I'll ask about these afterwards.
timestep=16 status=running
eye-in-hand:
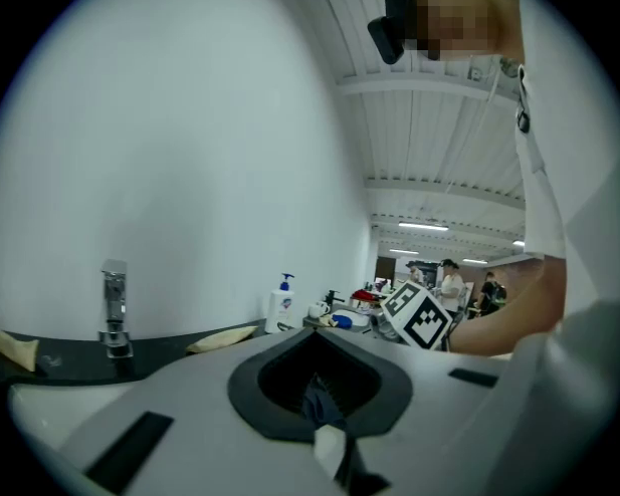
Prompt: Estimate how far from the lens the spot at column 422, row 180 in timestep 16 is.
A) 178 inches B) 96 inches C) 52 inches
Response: B) 96 inches

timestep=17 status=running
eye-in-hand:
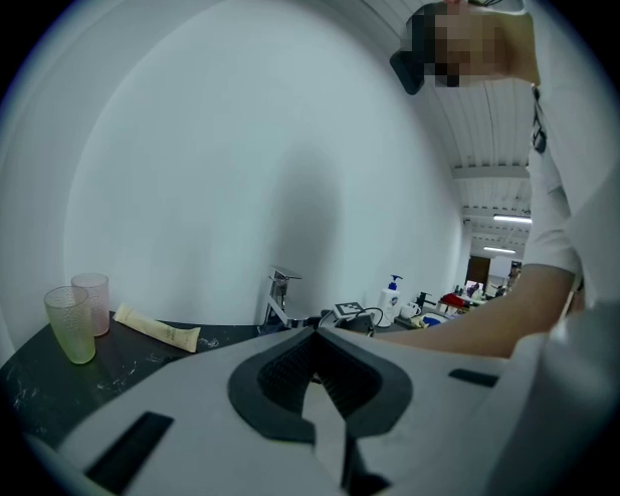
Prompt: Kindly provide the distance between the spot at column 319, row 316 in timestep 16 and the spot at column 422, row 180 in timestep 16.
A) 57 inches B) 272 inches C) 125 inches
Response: C) 125 inches

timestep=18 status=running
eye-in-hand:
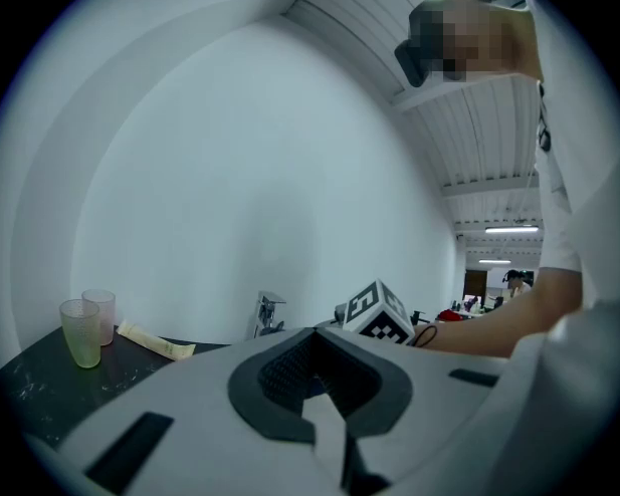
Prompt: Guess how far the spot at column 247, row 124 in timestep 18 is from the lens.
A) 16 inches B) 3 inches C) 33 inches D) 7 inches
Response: A) 16 inches

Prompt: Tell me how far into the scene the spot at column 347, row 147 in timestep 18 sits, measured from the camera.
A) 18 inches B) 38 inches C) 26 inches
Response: C) 26 inches

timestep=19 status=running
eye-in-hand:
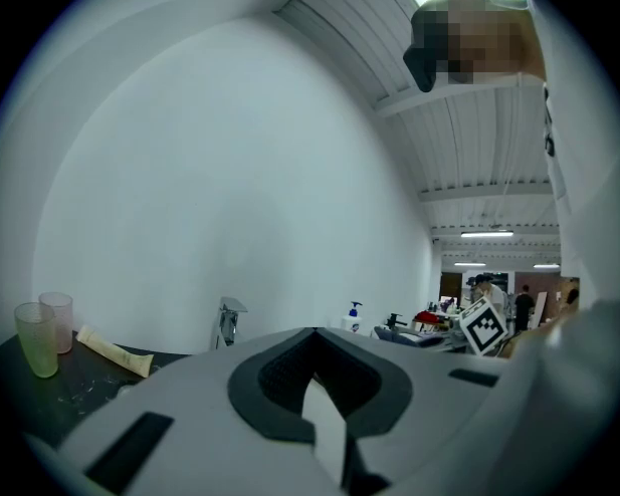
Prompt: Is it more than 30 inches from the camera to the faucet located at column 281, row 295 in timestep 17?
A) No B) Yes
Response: A) No

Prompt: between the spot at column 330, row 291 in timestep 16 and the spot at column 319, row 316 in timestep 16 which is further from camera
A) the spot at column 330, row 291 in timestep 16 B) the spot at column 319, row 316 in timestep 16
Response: A) the spot at column 330, row 291 in timestep 16

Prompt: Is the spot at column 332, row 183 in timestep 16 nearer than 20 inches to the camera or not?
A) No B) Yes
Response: A) No

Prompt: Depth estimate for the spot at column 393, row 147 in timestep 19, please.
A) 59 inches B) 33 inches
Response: A) 59 inches

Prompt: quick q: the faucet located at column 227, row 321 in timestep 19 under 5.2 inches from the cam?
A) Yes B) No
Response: B) No

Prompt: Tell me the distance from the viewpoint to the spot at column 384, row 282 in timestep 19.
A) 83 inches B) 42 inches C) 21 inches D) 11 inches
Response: B) 42 inches

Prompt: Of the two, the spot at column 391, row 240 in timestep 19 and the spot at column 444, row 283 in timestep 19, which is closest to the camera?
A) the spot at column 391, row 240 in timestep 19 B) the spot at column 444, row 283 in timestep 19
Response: A) the spot at column 391, row 240 in timestep 19

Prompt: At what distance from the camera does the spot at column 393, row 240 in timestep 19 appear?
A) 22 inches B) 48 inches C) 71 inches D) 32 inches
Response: B) 48 inches

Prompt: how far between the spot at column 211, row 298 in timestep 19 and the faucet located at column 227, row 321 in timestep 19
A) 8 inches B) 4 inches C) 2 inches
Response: B) 4 inches

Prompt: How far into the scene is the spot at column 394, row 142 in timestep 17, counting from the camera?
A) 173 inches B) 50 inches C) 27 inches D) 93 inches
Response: C) 27 inches

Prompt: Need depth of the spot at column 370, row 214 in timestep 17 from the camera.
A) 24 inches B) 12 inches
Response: A) 24 inches

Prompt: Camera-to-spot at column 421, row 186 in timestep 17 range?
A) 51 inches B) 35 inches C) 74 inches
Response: B) 35 inches

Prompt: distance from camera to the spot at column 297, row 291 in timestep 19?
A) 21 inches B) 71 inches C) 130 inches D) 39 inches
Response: A) 21 inches

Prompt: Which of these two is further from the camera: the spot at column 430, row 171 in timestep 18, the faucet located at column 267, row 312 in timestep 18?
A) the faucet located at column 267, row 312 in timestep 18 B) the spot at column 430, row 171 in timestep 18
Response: B) the spot at column 430, row 171 in timestep 18

